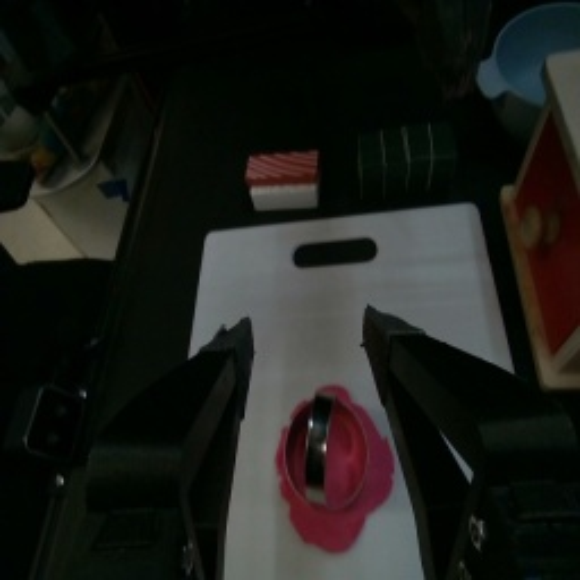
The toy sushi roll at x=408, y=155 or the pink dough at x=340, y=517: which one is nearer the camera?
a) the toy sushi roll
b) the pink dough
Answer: b) the pink dough
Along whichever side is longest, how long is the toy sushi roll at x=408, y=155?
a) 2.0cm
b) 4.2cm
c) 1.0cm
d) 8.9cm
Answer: d) 8.9cm
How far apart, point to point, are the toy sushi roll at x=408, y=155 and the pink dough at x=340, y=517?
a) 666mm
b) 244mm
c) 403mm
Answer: b) 244mm
